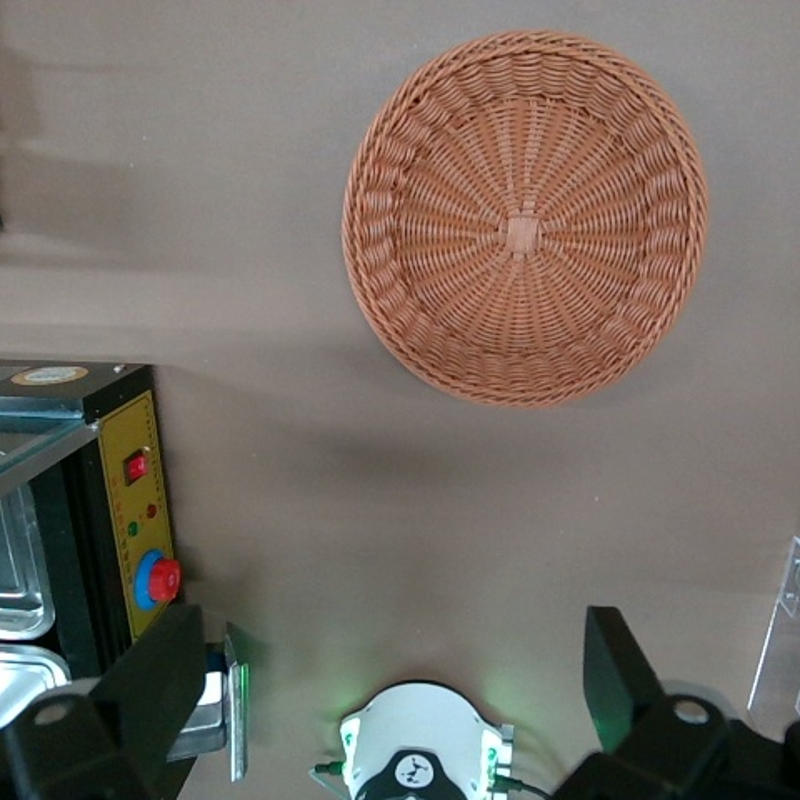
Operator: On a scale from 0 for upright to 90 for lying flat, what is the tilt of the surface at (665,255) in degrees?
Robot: 30°.
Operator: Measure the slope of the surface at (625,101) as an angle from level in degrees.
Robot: 58°.
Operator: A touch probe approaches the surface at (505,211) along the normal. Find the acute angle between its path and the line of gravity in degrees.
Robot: 3°.
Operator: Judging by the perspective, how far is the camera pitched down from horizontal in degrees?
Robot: 71°.
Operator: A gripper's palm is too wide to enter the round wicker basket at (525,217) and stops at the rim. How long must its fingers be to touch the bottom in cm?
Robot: 4.4 cm.
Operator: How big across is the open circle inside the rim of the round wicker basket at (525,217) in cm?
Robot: 27.7 cm.
